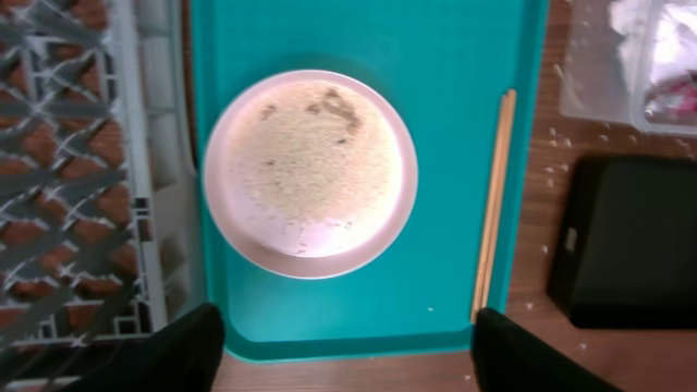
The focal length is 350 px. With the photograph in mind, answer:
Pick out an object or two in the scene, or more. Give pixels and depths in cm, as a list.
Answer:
- grain-speckled white plate [310,174]: 32.2 cm
- teal tray [456,65]: 32.7 cm

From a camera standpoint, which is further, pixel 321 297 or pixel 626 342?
pixel 626 342

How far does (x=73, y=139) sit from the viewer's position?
28.9 cm

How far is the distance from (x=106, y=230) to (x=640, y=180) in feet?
1.774

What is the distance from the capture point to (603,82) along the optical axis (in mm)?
300

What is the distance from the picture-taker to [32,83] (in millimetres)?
274

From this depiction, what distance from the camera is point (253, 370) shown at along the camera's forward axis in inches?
14.66

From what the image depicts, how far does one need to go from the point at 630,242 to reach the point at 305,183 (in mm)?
372

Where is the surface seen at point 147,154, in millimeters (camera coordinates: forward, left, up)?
(219, 126, 27)

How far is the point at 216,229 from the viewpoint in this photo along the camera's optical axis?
1.060 feet

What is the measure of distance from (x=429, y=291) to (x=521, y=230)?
0.387 feet

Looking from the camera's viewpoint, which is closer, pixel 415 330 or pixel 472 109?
pixel 472 109

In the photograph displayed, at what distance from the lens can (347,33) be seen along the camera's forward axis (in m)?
0.308

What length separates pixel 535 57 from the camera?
0.324m

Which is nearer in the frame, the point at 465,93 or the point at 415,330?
the point at 465,93

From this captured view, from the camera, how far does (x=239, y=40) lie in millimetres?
297

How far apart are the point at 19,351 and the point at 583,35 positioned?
0.599 meters

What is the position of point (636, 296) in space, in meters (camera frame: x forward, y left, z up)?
(0.416, -0.341, -0.119)
